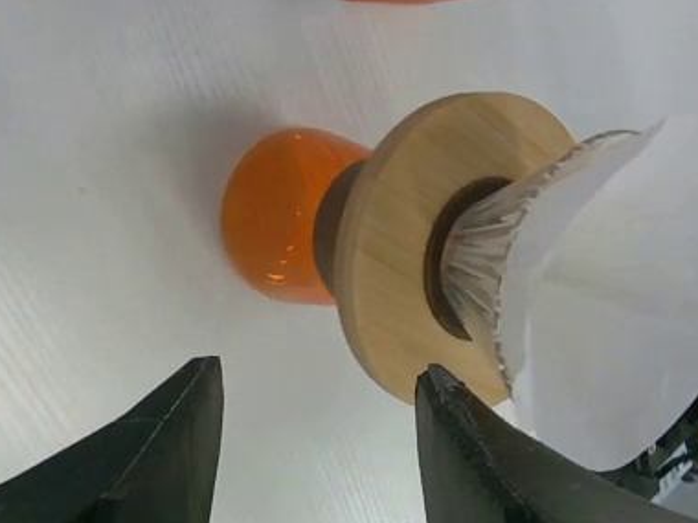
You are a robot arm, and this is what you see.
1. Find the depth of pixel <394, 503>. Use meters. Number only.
0.460
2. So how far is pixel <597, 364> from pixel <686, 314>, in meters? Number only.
0.038
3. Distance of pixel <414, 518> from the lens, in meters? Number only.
0.474
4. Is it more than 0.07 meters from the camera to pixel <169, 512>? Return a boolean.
True
